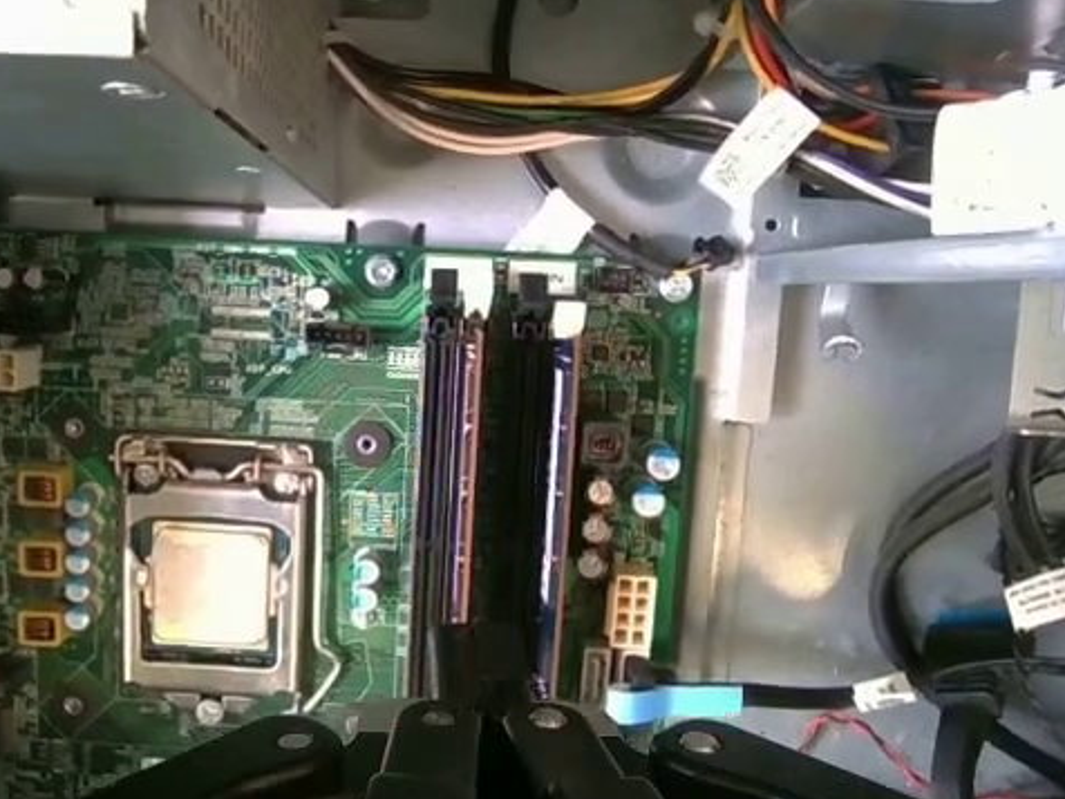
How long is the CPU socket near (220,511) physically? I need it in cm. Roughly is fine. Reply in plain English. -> 7 cm.
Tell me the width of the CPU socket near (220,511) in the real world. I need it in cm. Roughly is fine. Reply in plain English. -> About 5 cm, judging by the image.
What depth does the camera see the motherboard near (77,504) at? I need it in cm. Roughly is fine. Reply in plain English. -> The camera is 22 cm from the motherboard near (77,504).
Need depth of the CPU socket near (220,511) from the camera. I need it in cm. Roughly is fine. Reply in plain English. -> The depth is 22 cm.
